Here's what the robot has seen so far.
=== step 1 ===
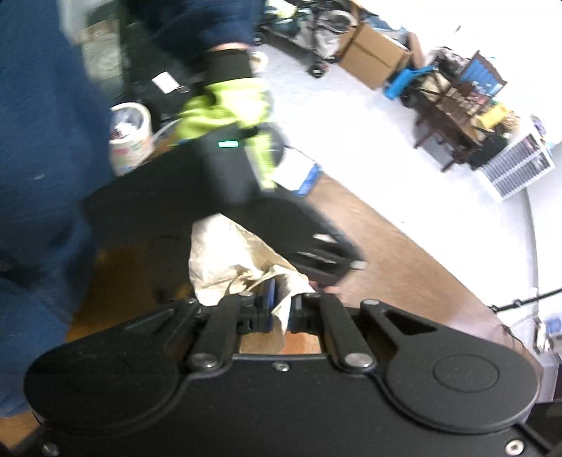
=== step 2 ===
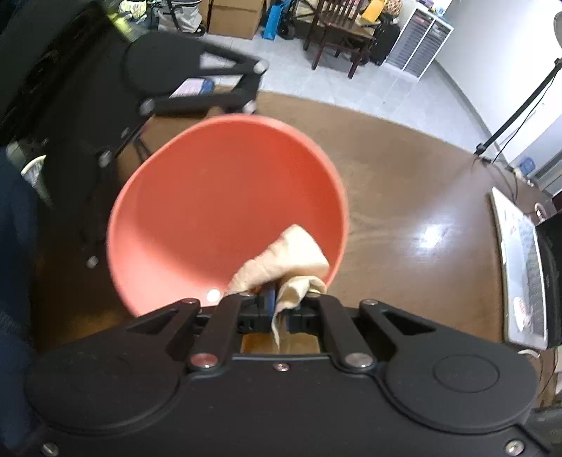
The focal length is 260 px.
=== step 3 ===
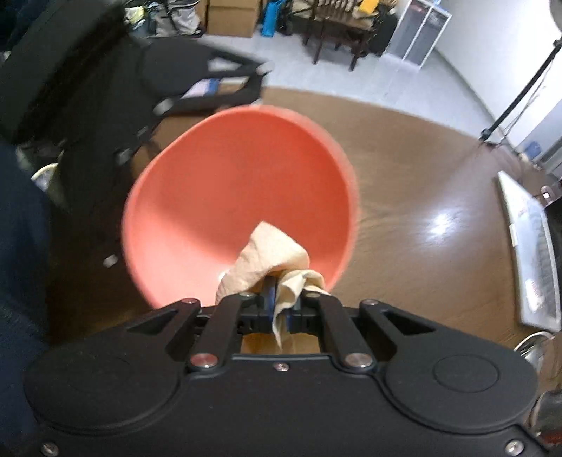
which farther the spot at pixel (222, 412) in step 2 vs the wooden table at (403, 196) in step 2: wooden table at (403, 196) in step 2
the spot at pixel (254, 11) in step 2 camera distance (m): 1.66
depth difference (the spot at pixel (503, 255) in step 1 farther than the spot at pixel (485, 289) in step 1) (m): 0.32
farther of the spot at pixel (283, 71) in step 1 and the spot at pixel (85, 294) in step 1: spot at pixel (283, 71) in step 1
